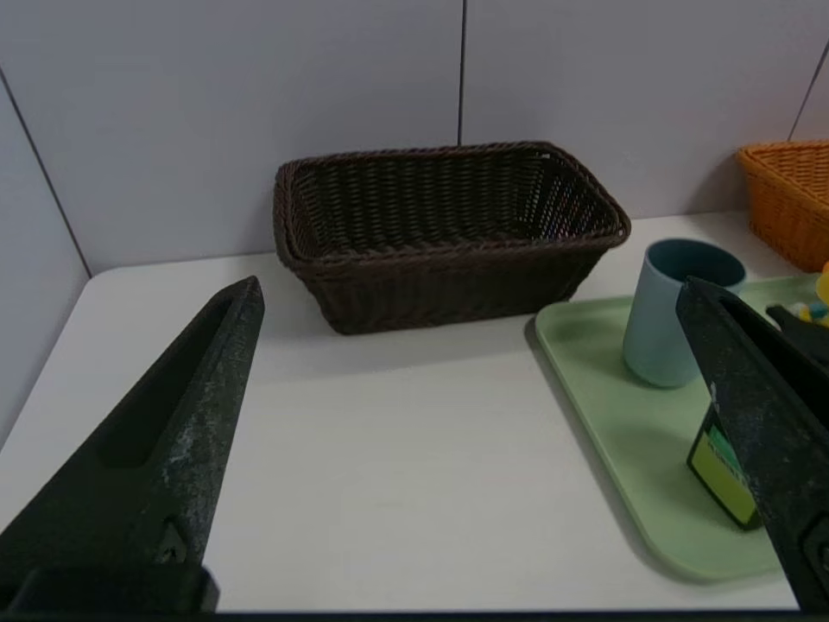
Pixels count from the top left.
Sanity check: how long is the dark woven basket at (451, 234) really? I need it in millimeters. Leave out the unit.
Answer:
287
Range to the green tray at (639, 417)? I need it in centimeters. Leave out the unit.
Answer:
42.1
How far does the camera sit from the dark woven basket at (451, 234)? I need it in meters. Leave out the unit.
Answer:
0.607
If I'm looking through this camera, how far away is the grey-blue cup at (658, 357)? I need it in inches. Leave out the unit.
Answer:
16.7
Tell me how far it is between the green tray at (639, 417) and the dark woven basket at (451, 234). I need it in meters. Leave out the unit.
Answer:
0.281
